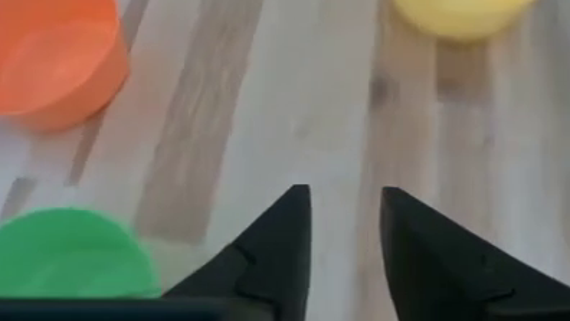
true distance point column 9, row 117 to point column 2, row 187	2.2 inches
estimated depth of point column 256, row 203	11.4 inches
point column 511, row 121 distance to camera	11.5 inches
